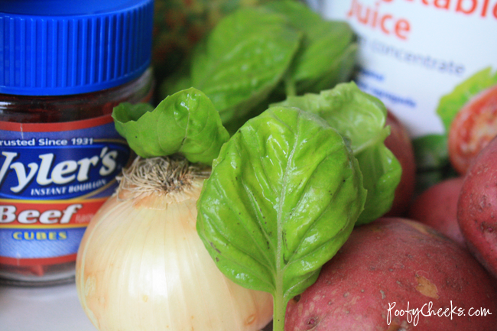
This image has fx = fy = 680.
Q1. Would the small basil leaf @ 279,202 go between two walls 2 cm apart? Answer yes or no.
A1. no

Q2. Camera distance of the green basil leaf @ 362,139 in cm?
A2. 24.2

Q3. Given the red potato @ 406,163 and the small basil leaf @ 279,202, return the one closer to the camera.
A3. small basil leaf

